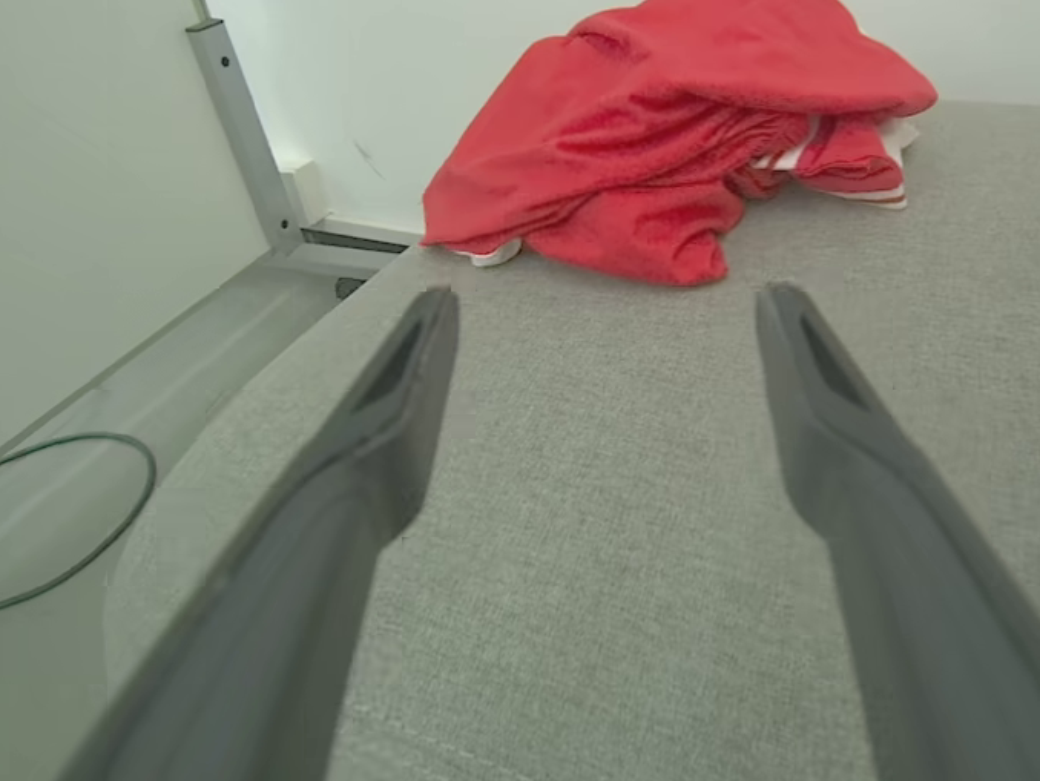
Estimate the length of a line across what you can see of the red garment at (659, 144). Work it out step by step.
Actual span ~ 25.7 cm
Endpoints: (447, 246), (877, 41)
Apparent span = sqrt((877 - 447)**2 + (246 - 41)**2) = 476 px
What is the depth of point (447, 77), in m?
0.881
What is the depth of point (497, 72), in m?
0.848
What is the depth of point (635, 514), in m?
0.252
